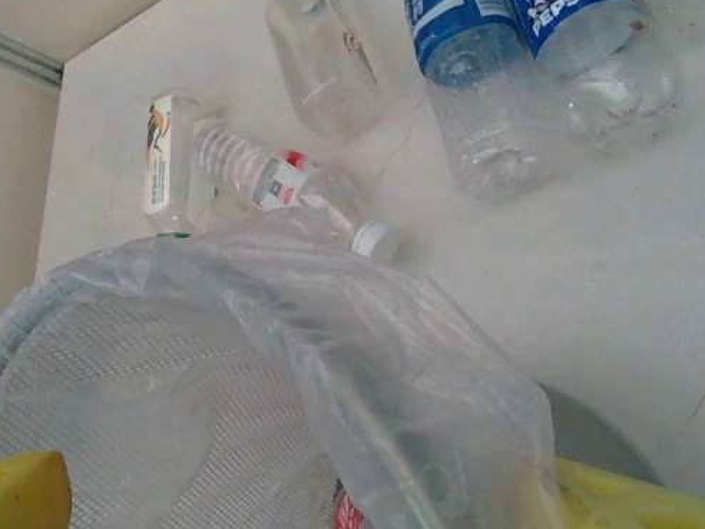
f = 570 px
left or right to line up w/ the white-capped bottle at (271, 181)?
Left.
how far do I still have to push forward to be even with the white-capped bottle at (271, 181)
14.2 inches.
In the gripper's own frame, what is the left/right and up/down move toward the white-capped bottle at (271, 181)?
Left by 0.5 inches and down by 2.3 inches.
